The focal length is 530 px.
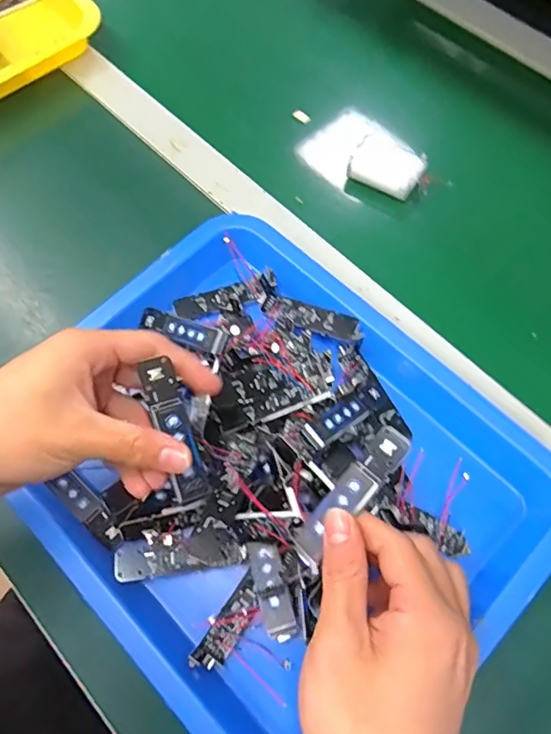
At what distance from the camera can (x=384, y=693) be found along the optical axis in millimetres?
202

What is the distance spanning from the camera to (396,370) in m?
0.39

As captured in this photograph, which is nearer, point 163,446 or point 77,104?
point 163,446

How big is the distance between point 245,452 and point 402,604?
5.62 inches

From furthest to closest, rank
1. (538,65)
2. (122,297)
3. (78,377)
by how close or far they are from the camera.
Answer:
(538,65) > (122,297) > (78,377)

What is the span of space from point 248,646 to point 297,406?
147mm

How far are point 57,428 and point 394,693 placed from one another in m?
0.18

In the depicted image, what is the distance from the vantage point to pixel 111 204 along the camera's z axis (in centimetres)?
46.3

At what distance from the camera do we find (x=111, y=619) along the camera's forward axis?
0.32 m

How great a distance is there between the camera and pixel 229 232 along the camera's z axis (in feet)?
1.36

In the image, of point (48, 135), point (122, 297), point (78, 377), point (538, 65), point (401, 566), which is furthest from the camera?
point (538, 65)

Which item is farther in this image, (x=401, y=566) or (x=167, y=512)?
(x=167, y=512)

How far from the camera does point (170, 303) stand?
0.41m

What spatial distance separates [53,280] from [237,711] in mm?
339

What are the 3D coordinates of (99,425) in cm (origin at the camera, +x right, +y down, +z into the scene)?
(-8.3, 2.8, 25.3)

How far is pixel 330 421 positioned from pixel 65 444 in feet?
0.53

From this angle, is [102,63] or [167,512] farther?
[102,63]

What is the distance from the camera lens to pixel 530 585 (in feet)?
1.01

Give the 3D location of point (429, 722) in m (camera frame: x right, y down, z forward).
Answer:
(0.058, 0.134, 0.200)

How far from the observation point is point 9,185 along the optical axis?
0.48m

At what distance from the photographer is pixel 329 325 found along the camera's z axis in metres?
0.39

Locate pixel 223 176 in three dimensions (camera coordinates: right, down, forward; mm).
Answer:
(-46, -169, 471)

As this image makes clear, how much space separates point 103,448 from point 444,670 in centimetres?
17.3
